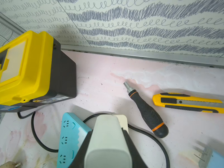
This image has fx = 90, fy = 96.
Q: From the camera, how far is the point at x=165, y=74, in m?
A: Approx. 0.277 metres
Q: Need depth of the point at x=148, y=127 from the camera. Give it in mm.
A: Approx. 253 millimetres
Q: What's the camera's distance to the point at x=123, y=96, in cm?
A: Approx. 29.3 centimetres
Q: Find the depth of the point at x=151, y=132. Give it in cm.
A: Approx. 24.8 centimetres
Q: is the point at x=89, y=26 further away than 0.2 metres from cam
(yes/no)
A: Yes
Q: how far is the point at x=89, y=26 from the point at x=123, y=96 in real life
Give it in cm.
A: Approx. 23.7 centimetres
